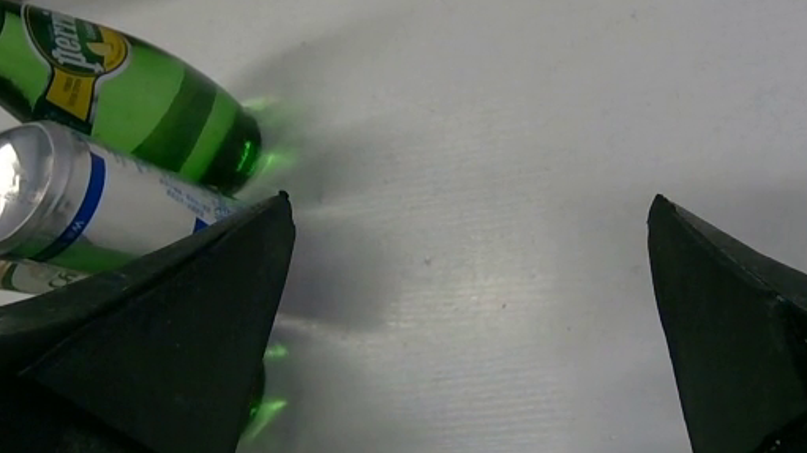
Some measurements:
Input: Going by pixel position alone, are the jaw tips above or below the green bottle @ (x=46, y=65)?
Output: below
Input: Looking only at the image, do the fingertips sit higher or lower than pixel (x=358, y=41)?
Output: lower
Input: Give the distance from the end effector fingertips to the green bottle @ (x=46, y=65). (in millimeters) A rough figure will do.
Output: 209
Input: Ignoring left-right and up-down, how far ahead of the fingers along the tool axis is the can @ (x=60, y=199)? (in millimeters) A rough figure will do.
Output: 40
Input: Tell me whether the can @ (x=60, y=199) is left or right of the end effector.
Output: left
